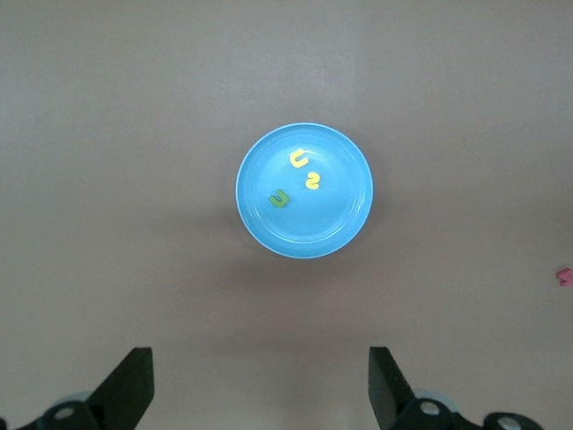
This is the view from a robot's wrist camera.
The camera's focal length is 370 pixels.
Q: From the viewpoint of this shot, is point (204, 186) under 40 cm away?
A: No
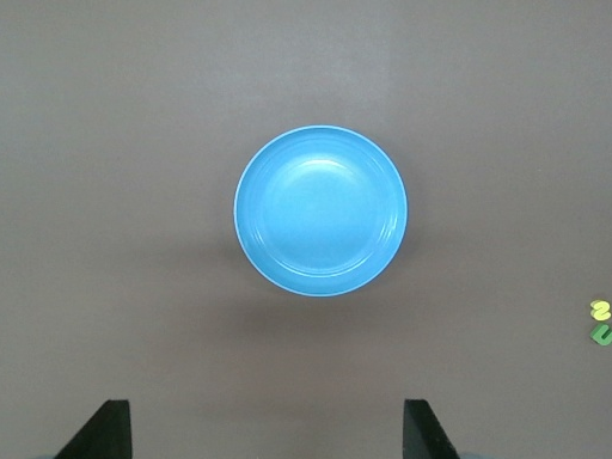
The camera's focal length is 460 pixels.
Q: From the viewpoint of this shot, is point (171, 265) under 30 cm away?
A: No
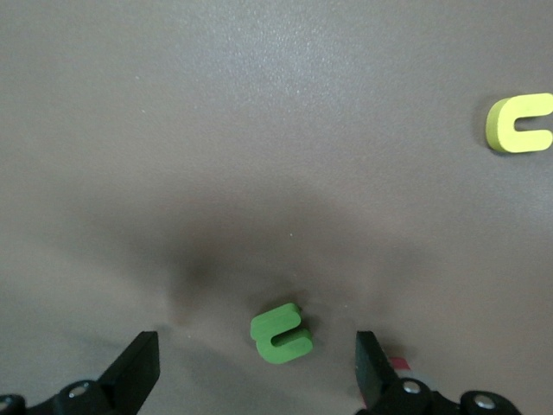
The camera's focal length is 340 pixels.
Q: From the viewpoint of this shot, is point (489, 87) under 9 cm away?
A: No
